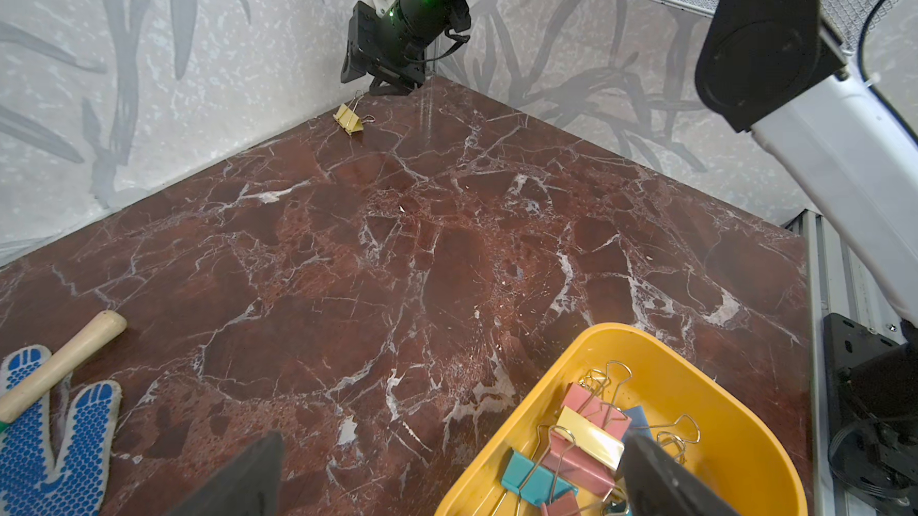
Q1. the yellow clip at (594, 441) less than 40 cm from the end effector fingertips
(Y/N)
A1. Y

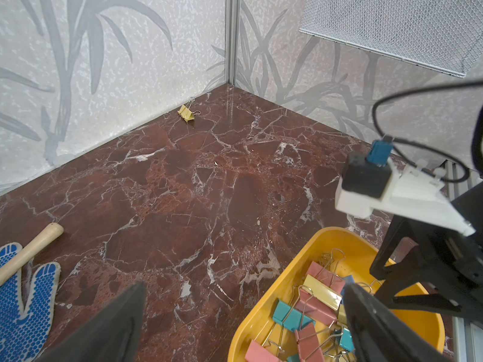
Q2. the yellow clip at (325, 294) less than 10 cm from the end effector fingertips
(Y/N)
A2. N

